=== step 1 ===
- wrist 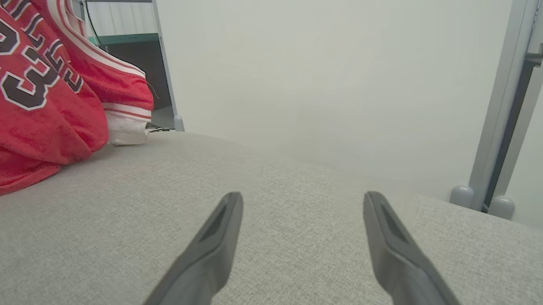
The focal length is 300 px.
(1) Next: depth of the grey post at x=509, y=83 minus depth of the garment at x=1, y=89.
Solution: Approximately 13.0 cm
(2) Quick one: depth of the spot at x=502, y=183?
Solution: Approximately 50.3 cm
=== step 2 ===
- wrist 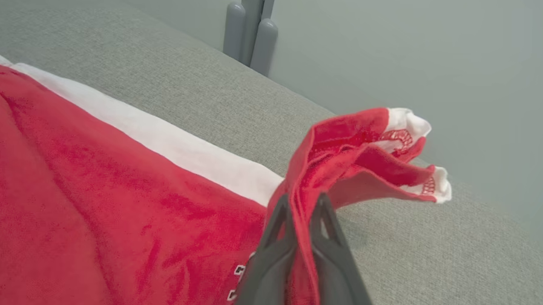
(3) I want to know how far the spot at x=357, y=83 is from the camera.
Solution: Approximately 58.6 cm
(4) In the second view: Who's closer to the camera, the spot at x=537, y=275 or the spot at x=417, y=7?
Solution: The spot at x=537, y=275
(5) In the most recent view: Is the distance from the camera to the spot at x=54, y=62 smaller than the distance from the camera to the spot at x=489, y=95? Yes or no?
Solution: Yes
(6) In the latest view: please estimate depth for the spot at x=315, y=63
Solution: Approximately 60.4 cm
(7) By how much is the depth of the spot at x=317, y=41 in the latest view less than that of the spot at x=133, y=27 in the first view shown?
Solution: 207.8 cm
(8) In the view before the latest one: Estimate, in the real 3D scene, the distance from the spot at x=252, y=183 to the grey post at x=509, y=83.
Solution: Approximately 45.7 cm
